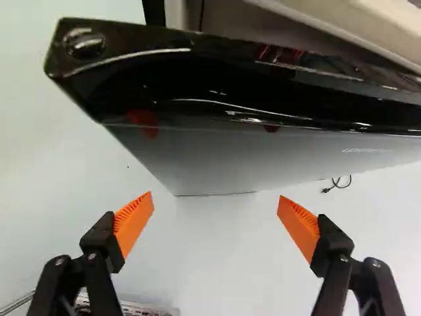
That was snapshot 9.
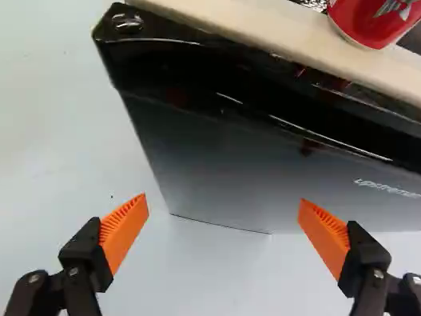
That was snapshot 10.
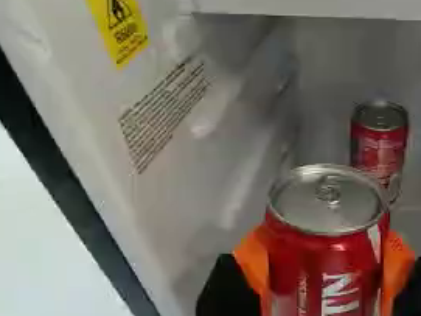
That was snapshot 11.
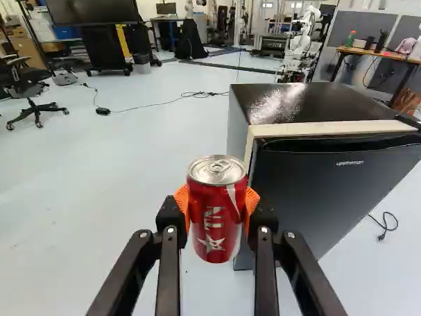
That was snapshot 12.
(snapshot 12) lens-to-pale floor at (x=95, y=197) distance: 123.4 centimeters
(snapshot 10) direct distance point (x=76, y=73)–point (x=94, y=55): 15.8 centimeters
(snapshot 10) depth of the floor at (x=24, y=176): 78.7 centimeters
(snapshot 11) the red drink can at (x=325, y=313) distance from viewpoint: 17.0 centimeters
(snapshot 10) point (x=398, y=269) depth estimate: 86.8 centimeters
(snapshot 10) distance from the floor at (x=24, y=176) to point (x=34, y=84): 45.4 centimeters
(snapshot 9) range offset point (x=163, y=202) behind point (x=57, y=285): 69.3 centimeters
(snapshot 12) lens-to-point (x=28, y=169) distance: 149.2 centimeters
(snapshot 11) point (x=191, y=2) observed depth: 21.7 centimeters
